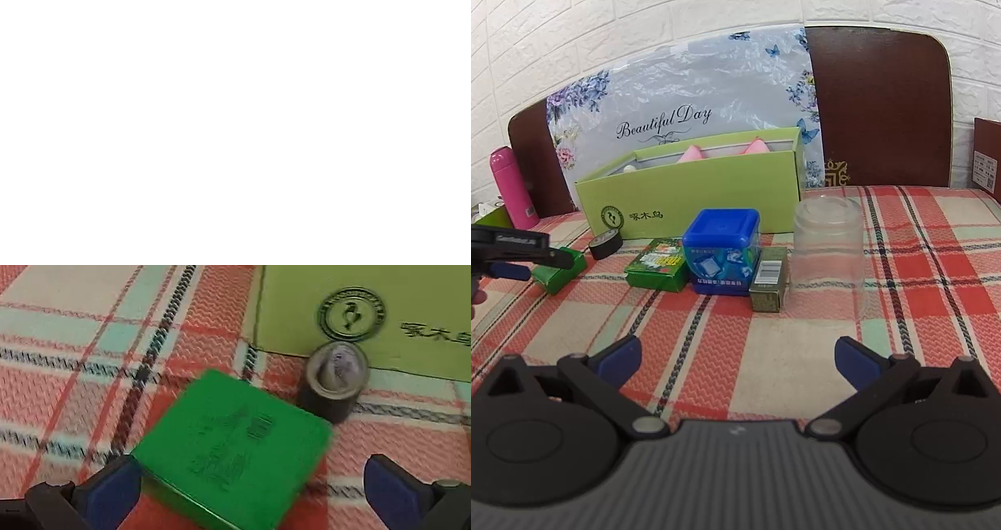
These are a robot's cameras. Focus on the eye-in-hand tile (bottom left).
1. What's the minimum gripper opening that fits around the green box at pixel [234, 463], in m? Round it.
0.06 metres, roughly.
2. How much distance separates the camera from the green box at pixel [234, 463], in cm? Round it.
Close to 16 centimetres.
